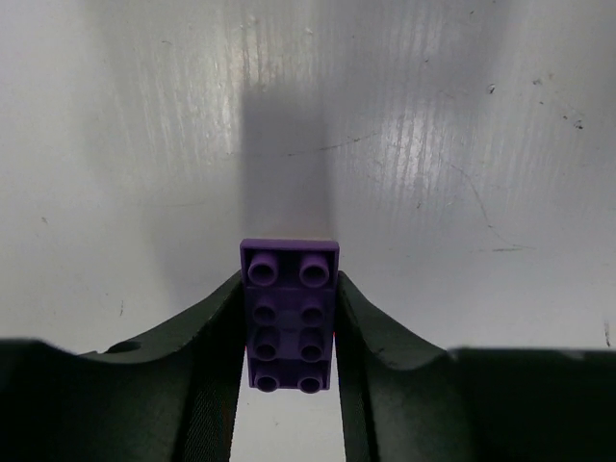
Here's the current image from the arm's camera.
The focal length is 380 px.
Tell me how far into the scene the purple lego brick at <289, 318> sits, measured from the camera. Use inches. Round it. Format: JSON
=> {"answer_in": 5}
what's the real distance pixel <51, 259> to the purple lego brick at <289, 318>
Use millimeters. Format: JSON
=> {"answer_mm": 117}
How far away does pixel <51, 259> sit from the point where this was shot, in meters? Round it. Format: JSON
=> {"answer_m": 0.17}
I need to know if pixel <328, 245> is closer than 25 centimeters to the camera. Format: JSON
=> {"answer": true}
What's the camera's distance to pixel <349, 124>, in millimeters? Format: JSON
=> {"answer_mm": 138}
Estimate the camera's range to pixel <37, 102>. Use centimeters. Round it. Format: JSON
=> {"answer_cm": 14}
